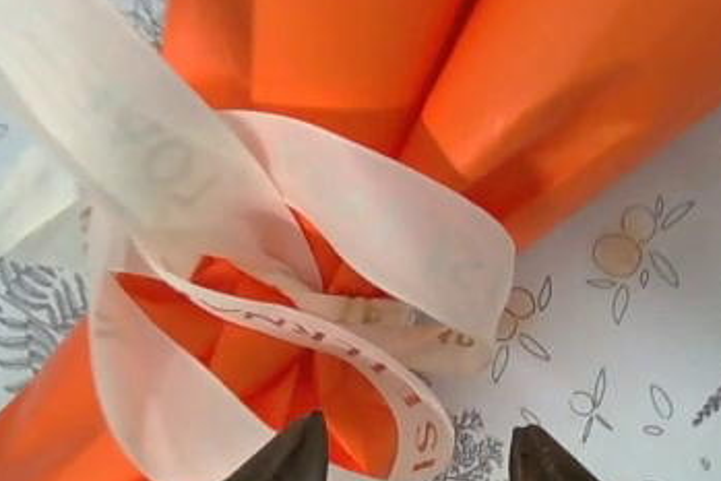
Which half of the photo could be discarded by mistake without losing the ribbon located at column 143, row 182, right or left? right
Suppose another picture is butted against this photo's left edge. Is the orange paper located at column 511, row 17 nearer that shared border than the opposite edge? no
